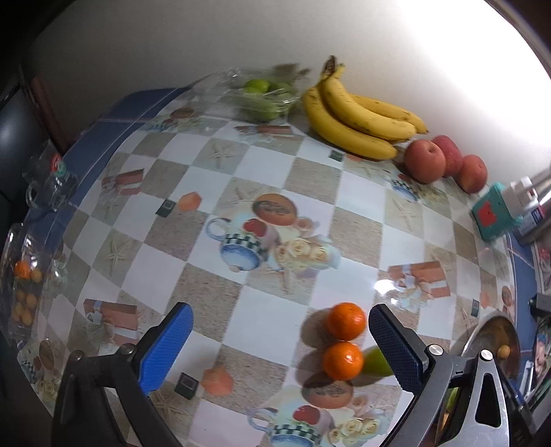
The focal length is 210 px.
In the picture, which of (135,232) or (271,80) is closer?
(135,232)

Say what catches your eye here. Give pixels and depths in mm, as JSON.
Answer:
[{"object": "green mango", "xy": [377, 361], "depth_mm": 154}]

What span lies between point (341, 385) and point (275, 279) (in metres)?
0.129

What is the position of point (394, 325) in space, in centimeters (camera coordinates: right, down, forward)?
(5.5, 4.0, 8.5)

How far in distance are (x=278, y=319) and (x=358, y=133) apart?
0.907 feet

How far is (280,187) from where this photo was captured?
255 mm

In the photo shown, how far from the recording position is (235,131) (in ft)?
0.984

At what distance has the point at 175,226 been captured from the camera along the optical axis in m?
0.226

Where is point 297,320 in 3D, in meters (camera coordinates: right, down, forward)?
(0.018, 0.075, 0.193)

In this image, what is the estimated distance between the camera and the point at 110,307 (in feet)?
0.583

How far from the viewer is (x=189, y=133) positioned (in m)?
0.295

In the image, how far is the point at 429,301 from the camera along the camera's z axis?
20.3 cm

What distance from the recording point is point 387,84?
0.903 ft

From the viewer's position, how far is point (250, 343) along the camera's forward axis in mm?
181

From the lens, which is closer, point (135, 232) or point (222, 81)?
point (135, 232)

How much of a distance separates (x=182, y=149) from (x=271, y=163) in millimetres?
143

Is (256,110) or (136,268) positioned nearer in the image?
(136,268)

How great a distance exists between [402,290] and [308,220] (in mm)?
139
